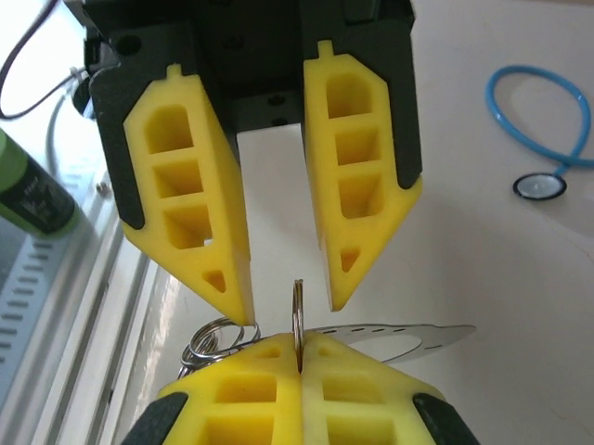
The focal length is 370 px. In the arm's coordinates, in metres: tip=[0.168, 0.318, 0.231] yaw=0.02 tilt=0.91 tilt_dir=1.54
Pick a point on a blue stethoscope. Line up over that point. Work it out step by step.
Blue stethoscope: at (535, 185)
Where the gripper would land: (278, 381)
Gap right in the picture ≈ 0.257 m
Gap up in the picture ≈ 0.184 m
Picture right, in the arm's axes = (cos(yaw), sin(yaw)) = (cos(0.02), sin(0.02)) = (1.000, 0.020)
Picture up, in the arm's axes = (-sin(yaw), cos(yaw)) = (-0.020, 1.000)
Move = gap right × picture right + gap up × picture up = 0.257 × (1.000, 0.020) + 0.184 × (-0.020, 1.000) = (0.253, 0.189) m
Target = tip + move = (0.168, 0.318) + (0.253, 0.189) = (0.421, 0.507) m
Length of the move = √(0.253² + 0.189²) = 0.316 m
Lined up already (within 0.02 m)? 0.316 ≥ 0.02, so no
